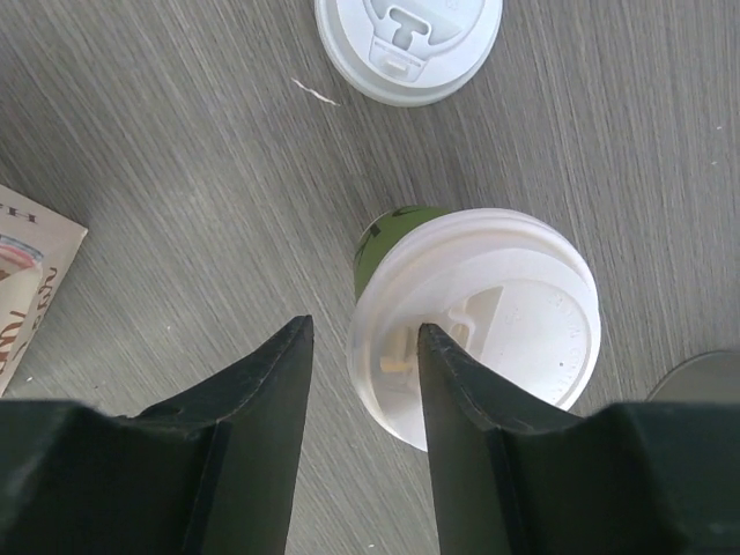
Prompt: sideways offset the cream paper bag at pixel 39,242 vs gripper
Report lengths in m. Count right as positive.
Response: -0.149

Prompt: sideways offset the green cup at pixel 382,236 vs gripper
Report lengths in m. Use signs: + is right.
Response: 0.007

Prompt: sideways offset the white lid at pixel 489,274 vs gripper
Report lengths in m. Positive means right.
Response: 0.038

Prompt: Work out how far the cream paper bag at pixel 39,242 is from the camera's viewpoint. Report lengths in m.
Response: 0.204

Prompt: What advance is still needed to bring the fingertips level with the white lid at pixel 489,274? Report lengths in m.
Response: 0.005

